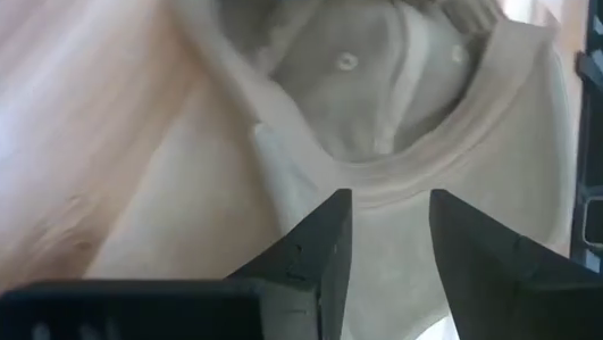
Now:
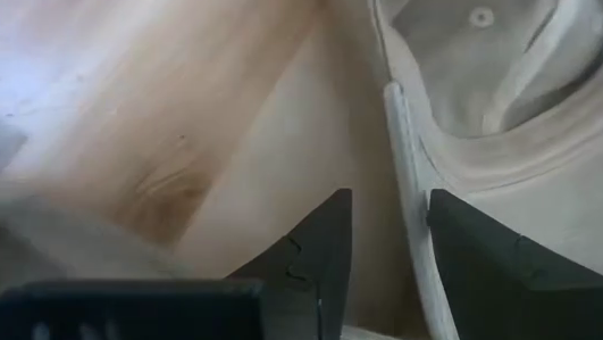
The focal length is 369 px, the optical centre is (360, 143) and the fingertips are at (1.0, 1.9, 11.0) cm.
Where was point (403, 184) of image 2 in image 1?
[276, 215]
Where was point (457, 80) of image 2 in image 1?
[338, 115]
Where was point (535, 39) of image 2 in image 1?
[398, 74]
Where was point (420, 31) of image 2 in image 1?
[296, 78]
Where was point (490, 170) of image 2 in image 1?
[385, 187]
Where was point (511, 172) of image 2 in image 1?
[404, 187]
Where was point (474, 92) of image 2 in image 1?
[356, 123]
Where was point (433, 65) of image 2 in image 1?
[312, 104]
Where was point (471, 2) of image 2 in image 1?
[336, 50]
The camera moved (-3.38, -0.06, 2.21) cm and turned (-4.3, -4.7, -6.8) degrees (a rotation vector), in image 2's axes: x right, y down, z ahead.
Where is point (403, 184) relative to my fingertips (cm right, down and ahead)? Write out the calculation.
In image 1: (276, 215)
Lens distortion: small
Corrected for the turn = (276, 215) rotated by (4.3, 4.7, 6.8) degrees = (302, 177)
Shift in x = 302 − 403 = -101 px
Pixels from centre = 302 − 360 = -58 px
Depth = (focal length × move right − pixels from centre × move ahead) ÷ shift = (369 × (-3.38) − (-58) × 2.21) ÷ (-101) = (-1247.22 − (-128.18)) ÷ (-101) = -1119.04 ÷ (-101) = 11.1 cm
Right of the camera = (x − centre x) × depth ÷ focal length = (403 − 360) × 11.1 ÷ 369 = 1.3 cm
Down from the camera = (y − centre y) × depth ÷ focal length = (184 − 143) × 11.1 ÷ 369 = 1.2 cm
From the fingertips = (right, down, depth) − fingertips = (1.3, 1.2, 11.1) − (1.0, 1.9, 11.0) = (0.3, -0.7, 0.1) cm
Would the fingertips close on that exact spot? yes
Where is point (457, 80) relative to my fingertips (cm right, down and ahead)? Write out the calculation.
In image 1: (338, 115)
Lens distortion: small
Corrected for the turn = (338, 115) rotated by (4.3, 4.7, 6.8) degrees = (373, 86)
Shift in x = 373 − 457 = -84 px
Pixels from centre = 373 − 360 = 13 px
Depth = (focal length × move right − pixels from centre × move ahead) ÷ shift = (369 × (-3.38) − 13 × 2.21) ÷ (-84) = (-1247.22 − 28.73) ÷ (-84) = -1275.95 ÷ (-84) = 15.2 cm
Right of the camera = (x − centre x) × depth ÷ focal length = (457 − 360) × 15.2 ÷ 369 = 4.0 cm
Down from the camera = (y − centre y) × depth ÷ focal length = (80 − 143) × 15.2 ÷ 369 = -2.6 cm
From the fingertips = (right, down, depth) − fingertips = (4.0, -2.6, 15.2) − (1.0, 1.9, 11.0) = (3.0, -4.5, 4.2) cm
Would the fingertips close on that exact spot? no
